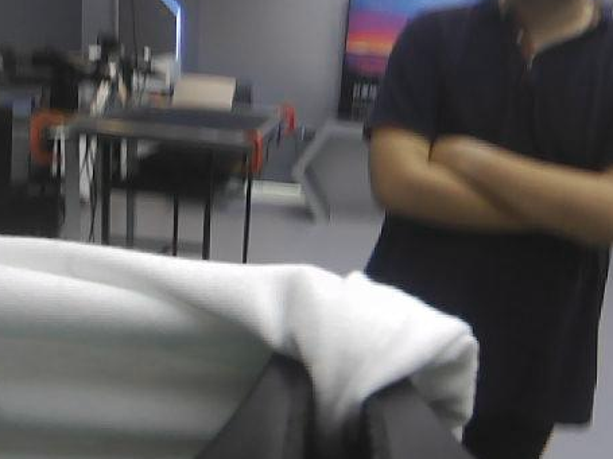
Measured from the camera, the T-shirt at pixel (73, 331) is 0.13 meters away.
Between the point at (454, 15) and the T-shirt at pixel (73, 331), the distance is 0.85 meters.
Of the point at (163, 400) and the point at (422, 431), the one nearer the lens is the point at (422, 431).
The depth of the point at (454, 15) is 0.89 meters.
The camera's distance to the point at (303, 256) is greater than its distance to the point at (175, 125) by 1.25 meters.
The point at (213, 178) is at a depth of 2.88 meters.
